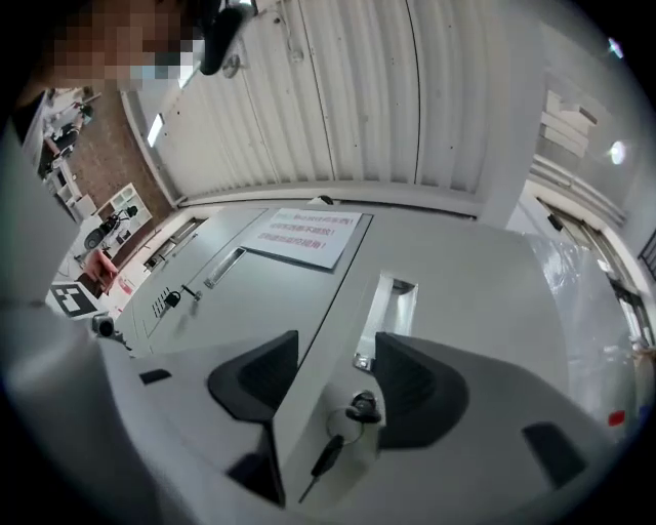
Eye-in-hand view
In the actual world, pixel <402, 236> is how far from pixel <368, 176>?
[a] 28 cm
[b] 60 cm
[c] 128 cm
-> [c] 128 cm
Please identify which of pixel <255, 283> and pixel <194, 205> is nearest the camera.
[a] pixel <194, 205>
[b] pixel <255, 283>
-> [b] pixel <255, 283>
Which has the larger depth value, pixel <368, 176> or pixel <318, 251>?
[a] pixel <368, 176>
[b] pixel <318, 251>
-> [a] pixel <368, 176>
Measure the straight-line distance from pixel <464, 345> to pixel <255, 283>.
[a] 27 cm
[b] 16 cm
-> [a] 27 cm
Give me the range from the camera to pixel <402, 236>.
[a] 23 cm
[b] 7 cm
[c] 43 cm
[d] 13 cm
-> [a] 23 cm
